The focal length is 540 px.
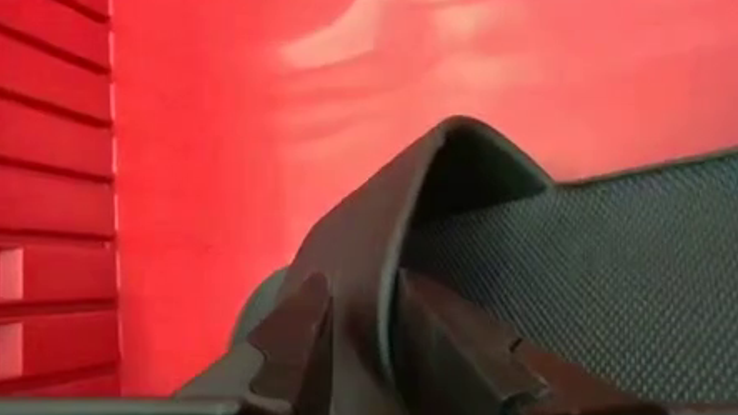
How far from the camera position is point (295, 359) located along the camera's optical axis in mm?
67

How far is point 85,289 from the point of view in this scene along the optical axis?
230 mm

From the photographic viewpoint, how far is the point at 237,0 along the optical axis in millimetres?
276

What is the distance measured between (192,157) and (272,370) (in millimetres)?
225

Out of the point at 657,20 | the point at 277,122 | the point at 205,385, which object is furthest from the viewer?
the point at 277,122

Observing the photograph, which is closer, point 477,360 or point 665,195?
point 477,360

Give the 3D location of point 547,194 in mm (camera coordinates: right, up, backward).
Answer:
(48, 4, -151)

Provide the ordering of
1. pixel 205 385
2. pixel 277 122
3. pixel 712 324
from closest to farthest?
pixel 205 385, pixel 712 324, pixel 277 122

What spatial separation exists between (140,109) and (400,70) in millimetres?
148

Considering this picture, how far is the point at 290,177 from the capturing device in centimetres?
24.7

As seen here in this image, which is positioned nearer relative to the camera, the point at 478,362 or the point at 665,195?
the point at 478,362

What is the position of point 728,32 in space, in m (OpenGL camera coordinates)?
(0.119, 0.058, -0.189)

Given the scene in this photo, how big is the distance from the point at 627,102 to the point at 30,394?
247 mm

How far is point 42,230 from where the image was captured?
0.215 m

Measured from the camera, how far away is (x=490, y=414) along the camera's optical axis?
0.063 m

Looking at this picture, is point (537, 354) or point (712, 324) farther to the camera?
point (712, 324)

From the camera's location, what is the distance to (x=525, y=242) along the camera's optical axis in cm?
14.6

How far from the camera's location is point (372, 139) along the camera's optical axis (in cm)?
23.2

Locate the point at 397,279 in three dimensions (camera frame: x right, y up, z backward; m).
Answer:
(0.005, -0.013, -0.103)

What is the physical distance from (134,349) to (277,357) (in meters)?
0.226

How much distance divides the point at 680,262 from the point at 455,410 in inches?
3.23

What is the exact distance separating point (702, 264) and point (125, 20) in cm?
30.1

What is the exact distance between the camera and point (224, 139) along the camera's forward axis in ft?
0.870
